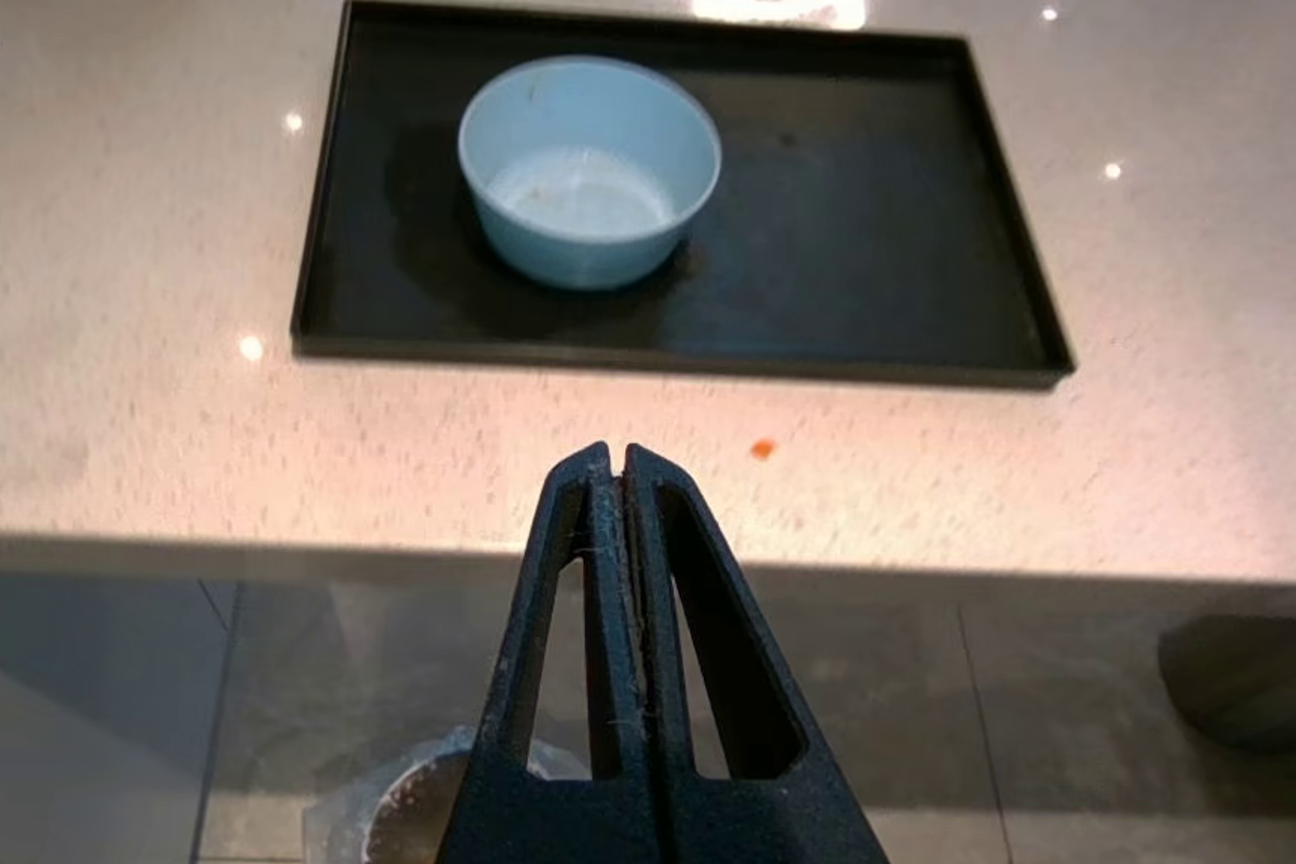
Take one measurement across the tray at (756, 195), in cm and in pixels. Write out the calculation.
True span ≈ 36.3 cm
Opposite edges: (318, 176), (1018, 207)
Span in the image = √((1018 - 318)² + (207 - 176)²) = 701 px
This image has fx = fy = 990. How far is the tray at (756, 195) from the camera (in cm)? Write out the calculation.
Depth = focal length · true span / span in the image = 990 · 36.3 / 701 = 51.3 cm
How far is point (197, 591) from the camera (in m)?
1.001
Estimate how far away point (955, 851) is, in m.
1.172
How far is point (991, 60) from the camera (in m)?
0.594
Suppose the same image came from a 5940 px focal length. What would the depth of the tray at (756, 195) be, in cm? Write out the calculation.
Depth = focal length · true span / span in the image = 5940 · 36.3 / 701 = 307.6 cm
